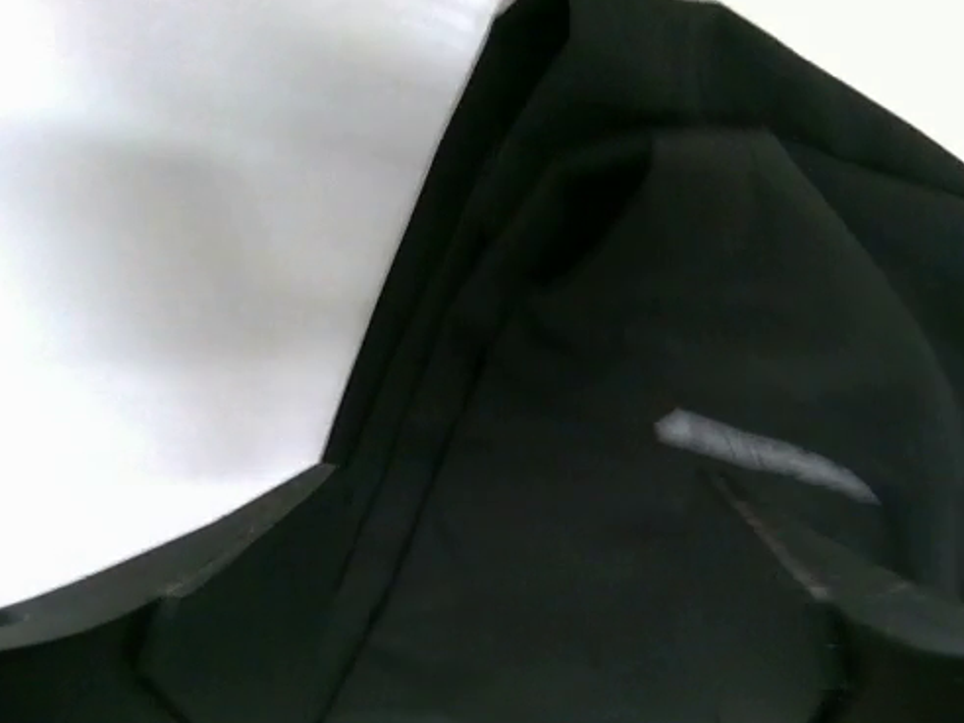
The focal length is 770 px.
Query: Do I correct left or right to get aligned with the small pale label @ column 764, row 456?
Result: right
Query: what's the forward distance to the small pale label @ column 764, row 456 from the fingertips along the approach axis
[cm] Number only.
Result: 4.6
